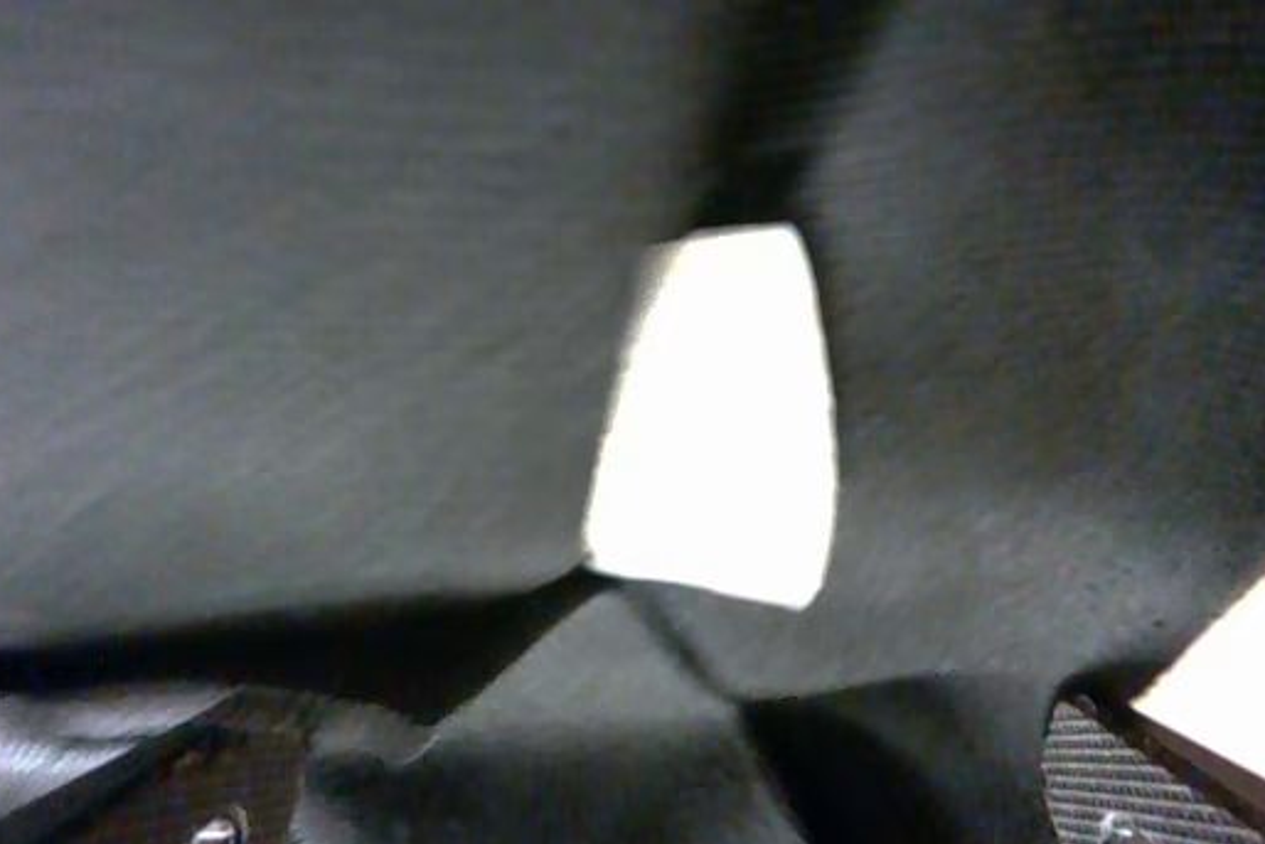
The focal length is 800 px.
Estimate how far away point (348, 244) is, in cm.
8.2
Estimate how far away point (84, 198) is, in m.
0.077
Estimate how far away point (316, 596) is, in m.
0.107
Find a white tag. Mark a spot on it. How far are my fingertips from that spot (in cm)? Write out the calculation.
Where the fingertips would meet: at (670, 732), depth ~ 9.5 cm
White tag: at (714, 488), depth ~ 10.0 cm
Ahead = object depth - fingertip depth = 10.0 - 9.5 = 0.5 cm
Right of the fingertips ~ 0.6 cm
Down from the fingertips ~ -2.9 cm
Straight-line distance = sqrt(ahead**2 + right**2 + down**2) = sqrt(0.5**2 + 0.6**2 + (-2.9)**2) = 3.0 cm
